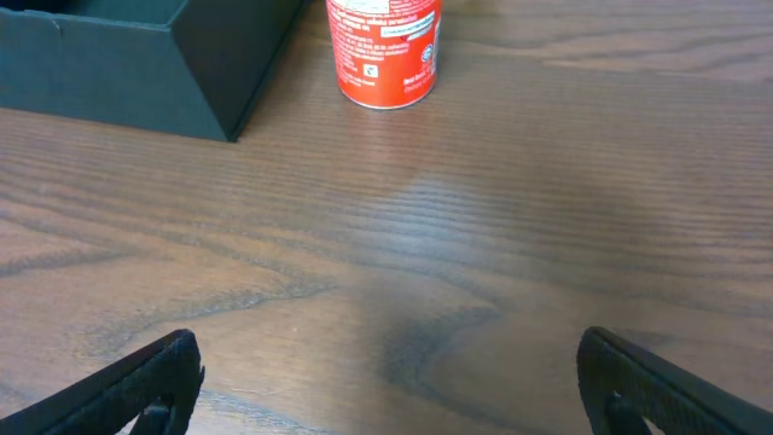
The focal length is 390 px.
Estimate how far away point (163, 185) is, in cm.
22.5
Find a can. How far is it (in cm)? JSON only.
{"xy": [384, 30], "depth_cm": 20.3}
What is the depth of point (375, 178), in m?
0.225
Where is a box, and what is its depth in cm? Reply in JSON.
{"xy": [146, 64], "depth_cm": 19.3}
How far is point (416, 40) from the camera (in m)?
0.212
